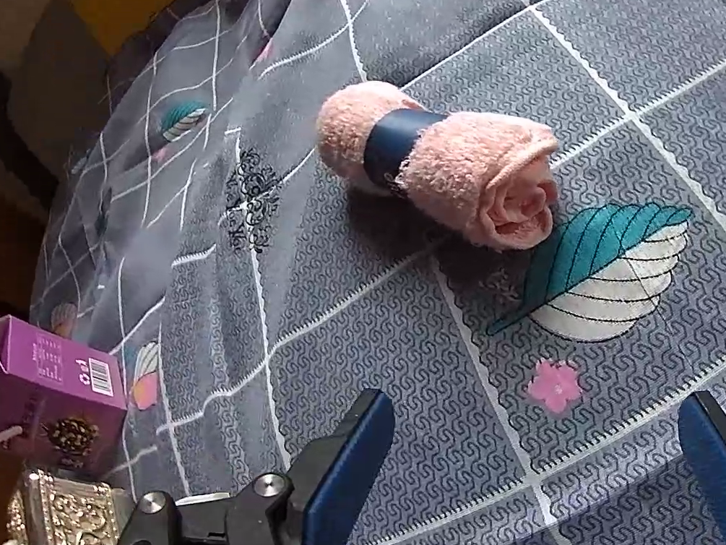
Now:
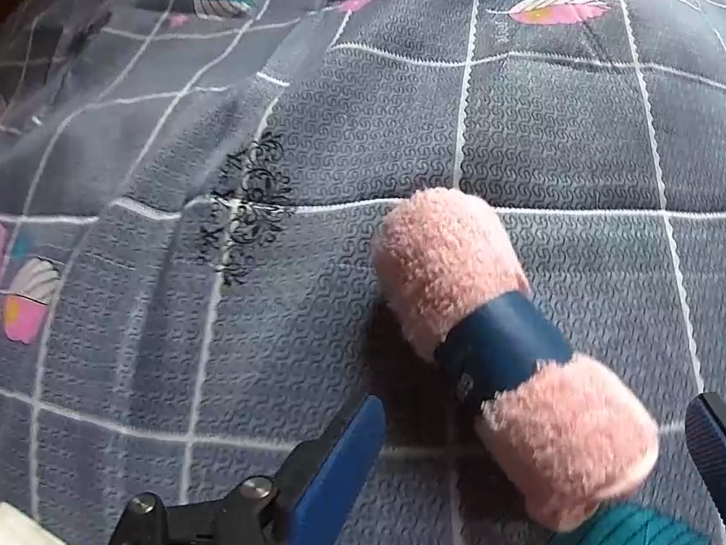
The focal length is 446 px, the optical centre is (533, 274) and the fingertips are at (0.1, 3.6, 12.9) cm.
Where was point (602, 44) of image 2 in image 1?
out of view
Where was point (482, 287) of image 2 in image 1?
[370, 117]
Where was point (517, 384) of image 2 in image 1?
[408, 152]
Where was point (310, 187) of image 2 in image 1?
[285, 162]
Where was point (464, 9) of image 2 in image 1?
out of view
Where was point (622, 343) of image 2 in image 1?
[529, 104]
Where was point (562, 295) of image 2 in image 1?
[470, 103]
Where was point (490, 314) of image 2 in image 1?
[380, 127]
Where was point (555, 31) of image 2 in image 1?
out of view
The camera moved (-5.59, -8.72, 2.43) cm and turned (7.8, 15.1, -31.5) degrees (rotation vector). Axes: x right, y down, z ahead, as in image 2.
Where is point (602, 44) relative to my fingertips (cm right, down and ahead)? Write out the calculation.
Match in image 1: out of view, so can't triangulate
Estimated depth: about 25.6 cm
Right of the camera: about 4.5 cm
Down from the camera: about -14.7 cm
Offset = (right, down, depth) - fingertips = (4.5, -14.7, 25.6) - (0.1, 3.6, 12.9) = (4.4, -18.3, 12.7) cm
Between the fingers? no
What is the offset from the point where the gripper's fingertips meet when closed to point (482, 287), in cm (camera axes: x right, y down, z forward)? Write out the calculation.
Match in image 1: (370, 117)
Lens distortion: too large to triangulate
Estimated depth: about 13.9 cm
Right of the camera = (x - centre x) * depth / focal length = (482 - 533) * 13.9 / 446 = -1.6 cm
Down from the camera = (y - centre y) * depth / focal length = (287 - 274) * 13.9 / 446 = 0.4 cm
Offset = (right, down, depth) - fingertips = (-1.6, 0.4, 13.9) - (0.1, 3.6, 12.9) = (-1.7, -3.2, 1.0) cm
Between the fingers? no
